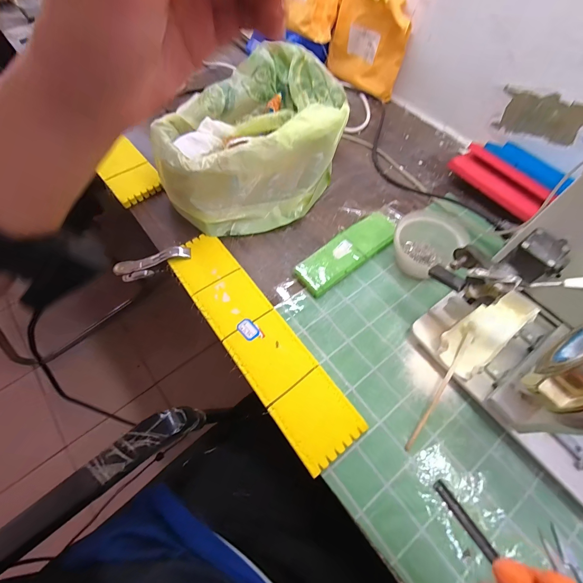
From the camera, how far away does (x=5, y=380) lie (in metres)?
0.988

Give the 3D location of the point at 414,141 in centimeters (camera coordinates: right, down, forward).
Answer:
(24.5, -29.8, 59.0)

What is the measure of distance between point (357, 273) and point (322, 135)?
0.211m

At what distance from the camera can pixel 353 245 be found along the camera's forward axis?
1.474 ft

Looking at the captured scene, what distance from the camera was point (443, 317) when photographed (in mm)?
375

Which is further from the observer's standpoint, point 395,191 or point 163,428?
point 395,191

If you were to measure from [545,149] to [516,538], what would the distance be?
0.558 m

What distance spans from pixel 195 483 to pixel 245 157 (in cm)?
44.4

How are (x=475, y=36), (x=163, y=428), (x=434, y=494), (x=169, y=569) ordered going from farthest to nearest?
1. (x=475, y=36)
2. (x=163, y=428)
3. (x=434, y=494)
4. (x=169, y=569)

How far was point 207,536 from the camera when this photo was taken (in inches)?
12.94

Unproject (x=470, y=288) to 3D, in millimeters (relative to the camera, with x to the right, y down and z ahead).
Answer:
(183, -3, 304)

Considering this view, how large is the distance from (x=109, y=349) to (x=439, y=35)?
1250 millimetres

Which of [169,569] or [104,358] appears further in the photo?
[104,358]

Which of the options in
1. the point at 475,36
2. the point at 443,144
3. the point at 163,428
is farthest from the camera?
the point at 443,144

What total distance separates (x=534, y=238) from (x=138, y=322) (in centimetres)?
114.9

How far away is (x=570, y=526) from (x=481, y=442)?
0.333 feet

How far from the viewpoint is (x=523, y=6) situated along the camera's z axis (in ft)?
1.406

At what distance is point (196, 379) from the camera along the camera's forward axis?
1043mm

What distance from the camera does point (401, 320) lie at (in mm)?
407

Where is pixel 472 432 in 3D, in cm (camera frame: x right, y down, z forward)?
(20.9, 16.2, 34.3)

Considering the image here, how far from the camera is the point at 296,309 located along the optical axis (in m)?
0.413

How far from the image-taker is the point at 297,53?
1.528ft
